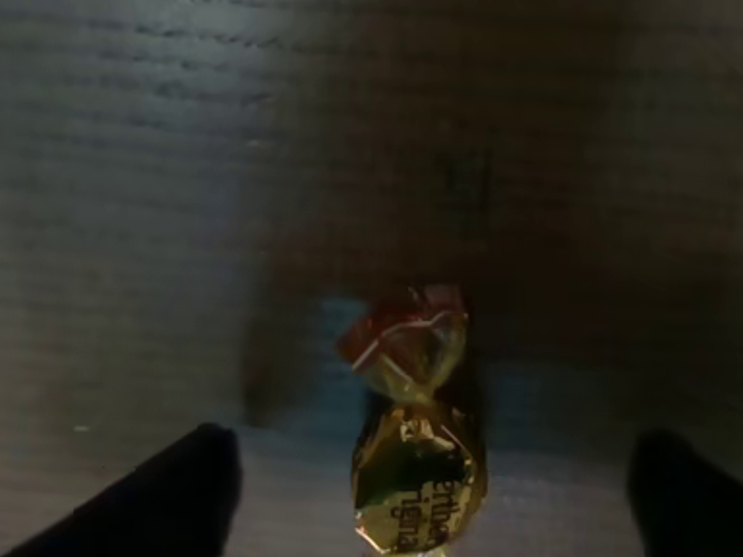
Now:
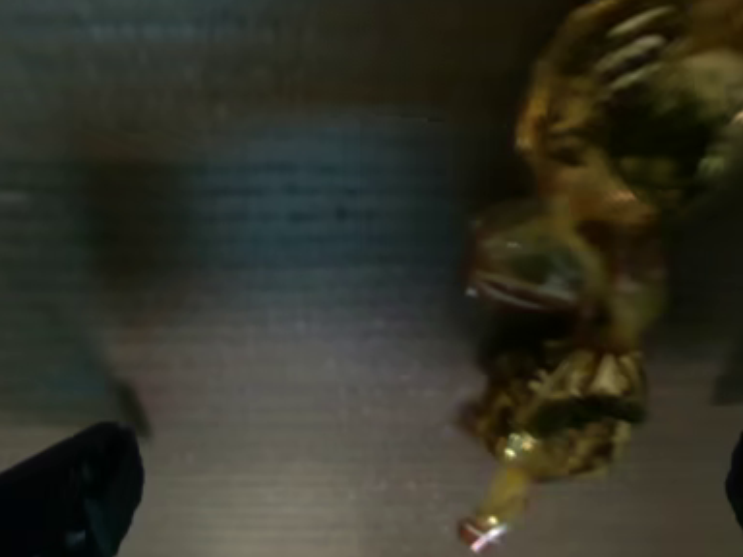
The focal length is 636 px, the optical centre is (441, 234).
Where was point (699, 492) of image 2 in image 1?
out of view
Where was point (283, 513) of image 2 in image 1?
out of view
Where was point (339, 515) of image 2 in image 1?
out of view
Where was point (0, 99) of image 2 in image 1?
out of view
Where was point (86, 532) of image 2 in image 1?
on the gripper
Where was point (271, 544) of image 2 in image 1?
out of view
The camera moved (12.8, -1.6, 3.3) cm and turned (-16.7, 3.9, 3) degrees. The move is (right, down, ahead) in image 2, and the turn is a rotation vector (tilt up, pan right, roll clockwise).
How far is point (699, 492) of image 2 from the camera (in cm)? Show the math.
Same point in image 1: out of view, so can't triangulate
Estimated depth ≈ 11.6 cm
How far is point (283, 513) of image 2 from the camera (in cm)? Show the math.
Same point in image 1: out of view, so can't triangulate
Estimated depth ≈ 11.2 cm
